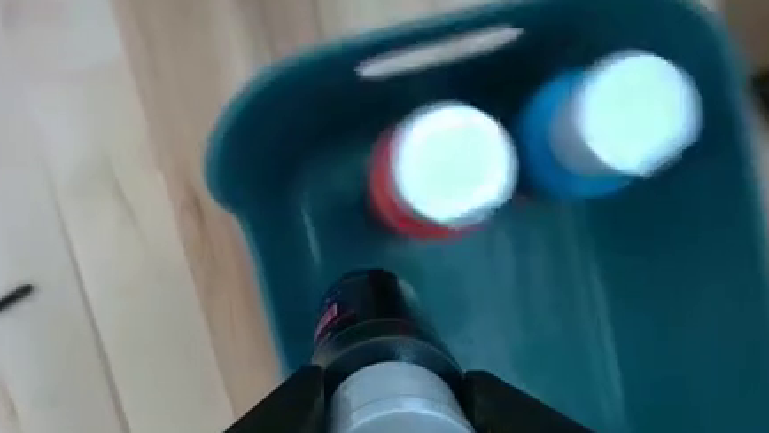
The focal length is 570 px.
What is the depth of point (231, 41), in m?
0.224
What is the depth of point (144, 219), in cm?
23.0
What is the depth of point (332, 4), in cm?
22.3
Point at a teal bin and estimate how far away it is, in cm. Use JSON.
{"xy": [599, 299], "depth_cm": 23.3}
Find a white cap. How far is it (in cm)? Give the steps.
Location: (454, 167)
Edges: (392, 164), (516, 164)
Apparent span = 516 - 392 = 124 px
Physical span ~ 2.7 cm
Distance from the camera = focal length * physical span / apparent span = 570 * 2.7 / 124 = 12.4 cm
